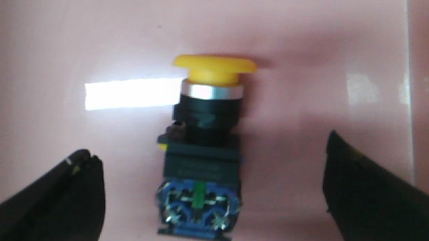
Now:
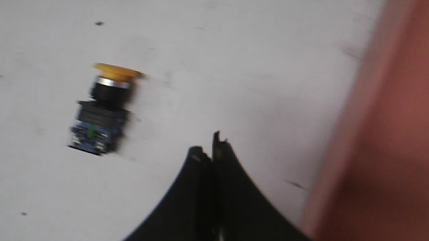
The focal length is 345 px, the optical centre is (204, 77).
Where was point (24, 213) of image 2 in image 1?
out of view
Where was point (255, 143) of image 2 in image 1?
out of view
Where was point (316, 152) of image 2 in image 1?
out of view
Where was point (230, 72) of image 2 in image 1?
out of view
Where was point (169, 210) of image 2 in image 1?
on the gripper
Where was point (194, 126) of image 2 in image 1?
out of view
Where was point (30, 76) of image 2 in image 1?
out of view
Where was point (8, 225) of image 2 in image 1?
out of view
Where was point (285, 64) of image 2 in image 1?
out of view
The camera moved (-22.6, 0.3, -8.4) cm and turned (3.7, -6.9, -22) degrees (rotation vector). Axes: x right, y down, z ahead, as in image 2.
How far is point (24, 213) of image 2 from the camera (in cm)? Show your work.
In image 1: out of view, so can't triangulate
Depth: about 33.0 cm
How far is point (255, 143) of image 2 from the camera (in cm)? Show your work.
In image 1: out of view, so can't triangulate
Depth: about 29.3 cm
